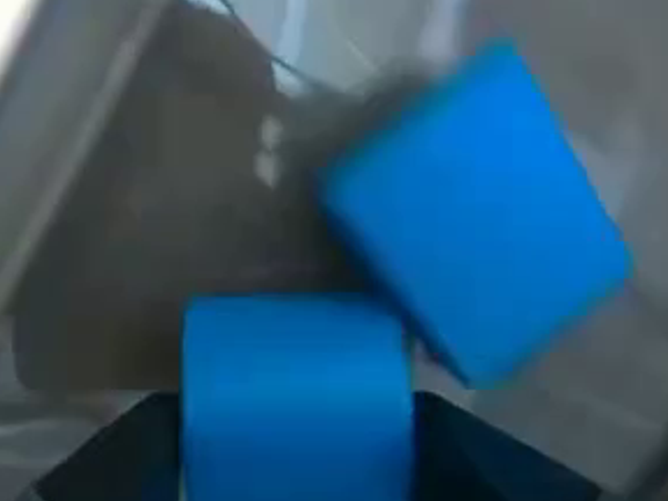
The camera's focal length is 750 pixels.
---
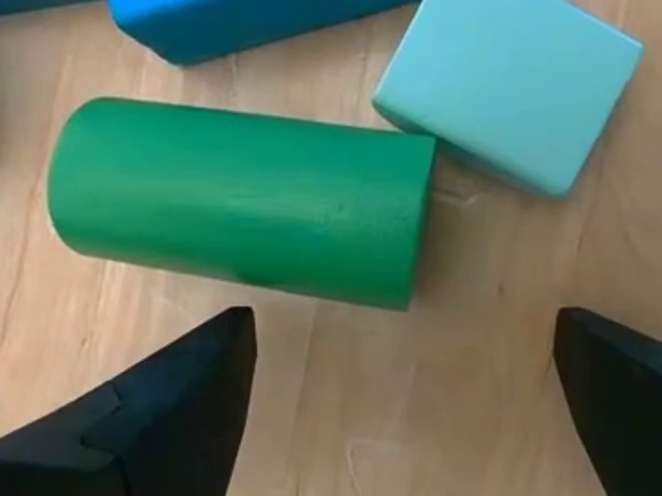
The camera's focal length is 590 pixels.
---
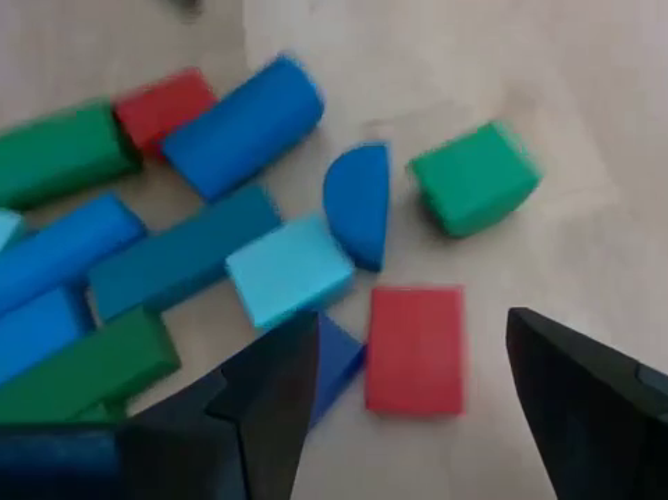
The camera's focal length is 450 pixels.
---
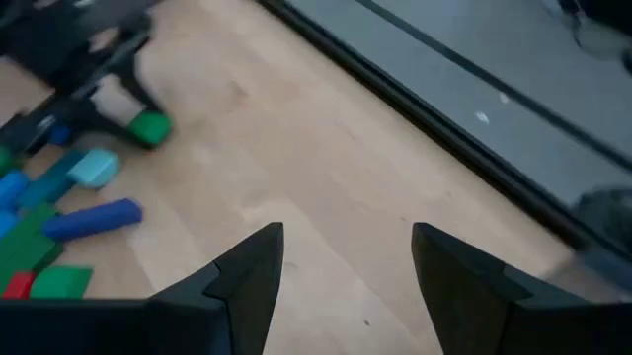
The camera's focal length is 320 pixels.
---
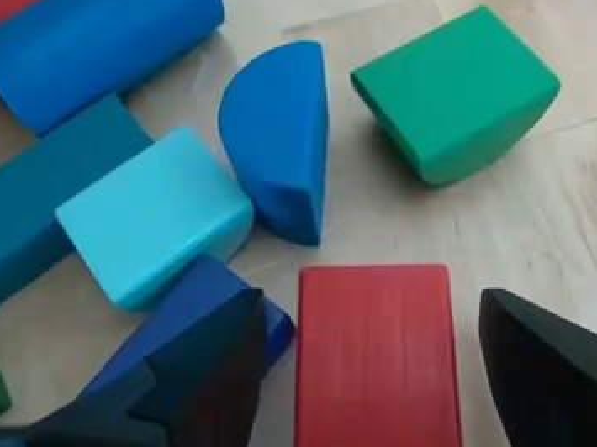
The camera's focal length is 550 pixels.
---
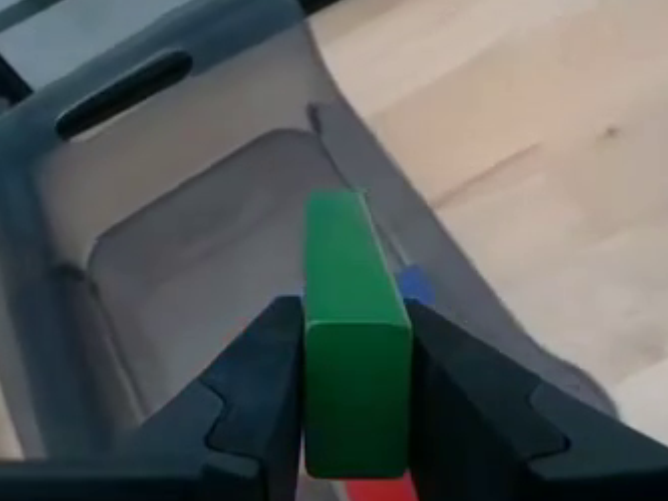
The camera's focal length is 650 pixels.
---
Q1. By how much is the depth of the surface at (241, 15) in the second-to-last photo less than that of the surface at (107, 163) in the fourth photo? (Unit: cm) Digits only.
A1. 15.7

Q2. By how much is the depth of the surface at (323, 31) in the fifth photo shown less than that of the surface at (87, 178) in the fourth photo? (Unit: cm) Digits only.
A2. 15.4

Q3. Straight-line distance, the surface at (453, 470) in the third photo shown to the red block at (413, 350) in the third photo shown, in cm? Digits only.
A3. 4.0

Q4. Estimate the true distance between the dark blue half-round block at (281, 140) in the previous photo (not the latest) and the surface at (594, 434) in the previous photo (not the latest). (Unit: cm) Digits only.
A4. 7.2

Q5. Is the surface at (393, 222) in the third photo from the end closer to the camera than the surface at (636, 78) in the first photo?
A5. no

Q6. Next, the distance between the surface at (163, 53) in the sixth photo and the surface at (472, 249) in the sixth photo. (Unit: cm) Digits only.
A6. 14.0

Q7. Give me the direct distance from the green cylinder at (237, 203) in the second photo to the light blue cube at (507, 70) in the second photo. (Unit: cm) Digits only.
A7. 4.8

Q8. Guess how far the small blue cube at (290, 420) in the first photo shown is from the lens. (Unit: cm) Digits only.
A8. 9.5

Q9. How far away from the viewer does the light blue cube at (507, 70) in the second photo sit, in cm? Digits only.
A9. 9.4

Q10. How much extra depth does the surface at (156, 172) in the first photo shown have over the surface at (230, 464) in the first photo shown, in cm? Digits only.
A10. 2.1

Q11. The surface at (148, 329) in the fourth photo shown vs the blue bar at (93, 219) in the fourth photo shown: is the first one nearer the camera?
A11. yes

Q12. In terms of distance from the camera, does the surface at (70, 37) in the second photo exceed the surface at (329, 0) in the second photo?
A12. yes

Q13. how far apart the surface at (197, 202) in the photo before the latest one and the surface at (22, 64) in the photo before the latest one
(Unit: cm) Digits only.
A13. 5.5

